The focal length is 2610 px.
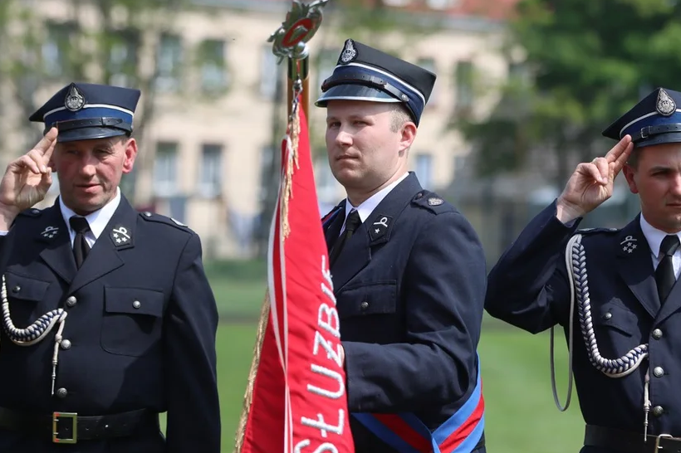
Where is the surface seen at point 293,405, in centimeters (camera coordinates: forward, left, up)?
(739, 13, -51)

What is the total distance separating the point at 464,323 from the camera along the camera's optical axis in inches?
306

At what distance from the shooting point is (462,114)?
75119 mm

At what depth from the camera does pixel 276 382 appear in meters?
7.59

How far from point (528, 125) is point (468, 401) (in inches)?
2447

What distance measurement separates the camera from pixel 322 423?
290 inches

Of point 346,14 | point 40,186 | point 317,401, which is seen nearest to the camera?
point 317,401

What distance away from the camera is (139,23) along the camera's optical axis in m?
60.2

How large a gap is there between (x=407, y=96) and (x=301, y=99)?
60 centimetres

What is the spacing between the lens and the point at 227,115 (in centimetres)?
7065

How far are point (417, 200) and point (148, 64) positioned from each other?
5434 centimetres

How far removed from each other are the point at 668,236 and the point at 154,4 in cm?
5118

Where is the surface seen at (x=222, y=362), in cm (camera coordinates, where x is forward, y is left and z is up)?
(3213, 146, -168)

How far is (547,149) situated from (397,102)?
68995 mm

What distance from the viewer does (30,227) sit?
9580 millimetres

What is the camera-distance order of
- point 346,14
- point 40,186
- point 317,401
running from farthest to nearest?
1. point 346,14
2. point 40,186
3. point 317,401

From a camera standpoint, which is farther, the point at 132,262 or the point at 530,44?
the point at 530,44

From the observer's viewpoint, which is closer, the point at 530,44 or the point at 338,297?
the point at 338,297

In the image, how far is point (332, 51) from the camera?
63.5 meters

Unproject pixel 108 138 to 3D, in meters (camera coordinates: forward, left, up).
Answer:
(9.46, 0.84, 0.32)

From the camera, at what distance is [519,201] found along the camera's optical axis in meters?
63.9

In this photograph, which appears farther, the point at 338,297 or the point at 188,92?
the point at 188,92

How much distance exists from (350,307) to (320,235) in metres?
0.43
